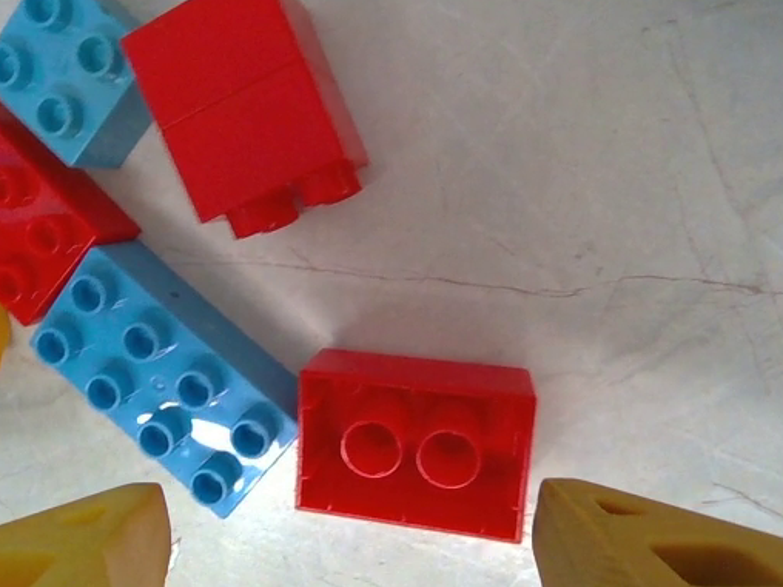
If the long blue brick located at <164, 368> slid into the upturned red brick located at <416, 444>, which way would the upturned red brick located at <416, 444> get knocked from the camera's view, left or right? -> right
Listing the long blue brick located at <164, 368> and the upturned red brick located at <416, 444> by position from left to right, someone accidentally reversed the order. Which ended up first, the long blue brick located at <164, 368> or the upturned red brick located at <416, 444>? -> the upturned red brick
